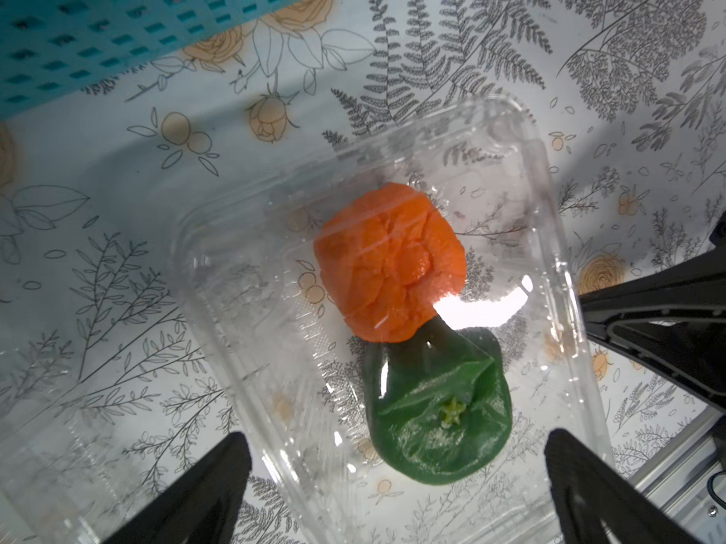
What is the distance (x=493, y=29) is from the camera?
0.15 meters

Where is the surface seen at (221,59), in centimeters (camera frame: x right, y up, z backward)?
(-6.1, 8.7, -14.0)

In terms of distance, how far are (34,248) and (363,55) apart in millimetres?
163

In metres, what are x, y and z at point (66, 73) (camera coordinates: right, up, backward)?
(-0.099, 0.063, -0.114)

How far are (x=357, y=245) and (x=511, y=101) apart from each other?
0.12 m

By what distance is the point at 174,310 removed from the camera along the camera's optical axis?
0.505 ft

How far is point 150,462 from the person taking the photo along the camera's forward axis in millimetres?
163

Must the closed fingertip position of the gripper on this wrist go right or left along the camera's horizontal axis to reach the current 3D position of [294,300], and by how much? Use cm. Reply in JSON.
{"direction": "left", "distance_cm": 4.4}

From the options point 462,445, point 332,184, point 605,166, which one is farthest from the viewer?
point 605,166

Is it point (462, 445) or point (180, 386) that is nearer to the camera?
point (462, 445)

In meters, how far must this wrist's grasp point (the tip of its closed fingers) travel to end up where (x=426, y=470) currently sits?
0.05

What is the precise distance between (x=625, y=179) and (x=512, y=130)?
0.09 m

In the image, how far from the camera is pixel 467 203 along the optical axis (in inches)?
6.57

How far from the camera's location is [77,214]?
0.14 m

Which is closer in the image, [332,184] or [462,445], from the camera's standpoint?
[462,445]

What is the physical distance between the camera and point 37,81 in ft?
0.37

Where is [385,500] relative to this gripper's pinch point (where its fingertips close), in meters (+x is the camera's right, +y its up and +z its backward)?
(0.004, -0.081, -0.093)

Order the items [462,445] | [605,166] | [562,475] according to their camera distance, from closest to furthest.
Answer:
1. [562,475]
2. [462,445]
3. [605,166]

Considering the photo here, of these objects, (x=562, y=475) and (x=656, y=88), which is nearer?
(x=562, y=475)

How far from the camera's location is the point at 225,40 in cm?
13.9

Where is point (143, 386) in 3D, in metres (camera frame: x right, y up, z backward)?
(-0.103, -0.051, -0.157)

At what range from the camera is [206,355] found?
15.9cm

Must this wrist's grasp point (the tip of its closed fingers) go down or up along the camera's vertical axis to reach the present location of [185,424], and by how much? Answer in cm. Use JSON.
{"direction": "down", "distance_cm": 2.1}

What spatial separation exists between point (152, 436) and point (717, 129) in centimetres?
38.5

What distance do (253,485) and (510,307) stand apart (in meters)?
0.17

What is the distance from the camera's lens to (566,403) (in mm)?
200

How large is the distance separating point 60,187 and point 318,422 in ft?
0.50
